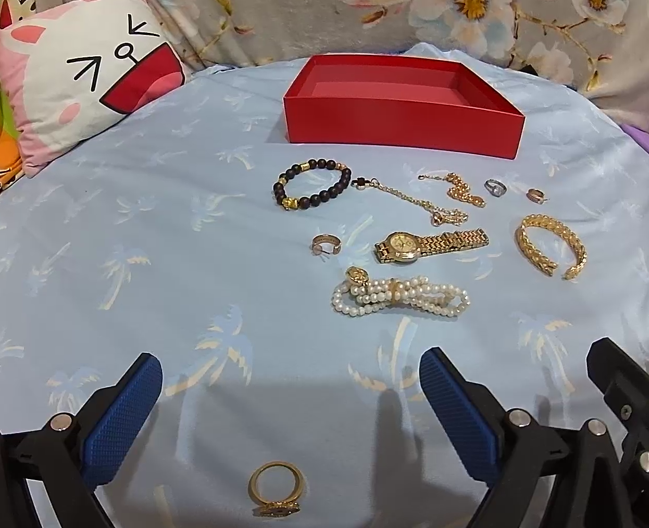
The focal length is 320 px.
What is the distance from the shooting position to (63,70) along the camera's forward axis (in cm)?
31.1

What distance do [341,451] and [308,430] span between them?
17 millimetres

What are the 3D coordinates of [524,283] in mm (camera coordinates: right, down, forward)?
(124, 12, 169)

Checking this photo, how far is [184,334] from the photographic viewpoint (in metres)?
0.153

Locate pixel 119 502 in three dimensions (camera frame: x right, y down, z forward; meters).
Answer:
(-0.084, 0.105, 0.088)

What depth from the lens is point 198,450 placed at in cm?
11.1

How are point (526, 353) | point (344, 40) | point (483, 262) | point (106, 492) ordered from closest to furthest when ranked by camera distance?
point (106, 492), point (526, 353), point (483, 262), point (344, 40)

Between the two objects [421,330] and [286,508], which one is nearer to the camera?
[286,508]

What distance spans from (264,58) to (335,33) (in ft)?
0.518

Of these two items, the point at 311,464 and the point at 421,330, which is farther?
the point at 421,330

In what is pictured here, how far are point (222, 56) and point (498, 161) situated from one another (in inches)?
22.85

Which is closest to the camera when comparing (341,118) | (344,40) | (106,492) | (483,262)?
(106,492)

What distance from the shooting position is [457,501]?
0.093 metres

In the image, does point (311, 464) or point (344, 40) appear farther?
point (344, 40)

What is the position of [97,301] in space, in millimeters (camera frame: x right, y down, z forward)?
(-144, 25, 167)

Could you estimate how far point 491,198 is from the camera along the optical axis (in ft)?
0.761

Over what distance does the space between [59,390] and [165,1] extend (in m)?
0.726

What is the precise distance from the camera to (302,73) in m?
0.357

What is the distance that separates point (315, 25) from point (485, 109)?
0.434 metres

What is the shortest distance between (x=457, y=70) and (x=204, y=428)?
1.804 feet

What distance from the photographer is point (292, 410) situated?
0.416 feet

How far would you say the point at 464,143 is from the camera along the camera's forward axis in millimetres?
279

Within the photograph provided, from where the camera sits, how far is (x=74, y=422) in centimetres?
5.6
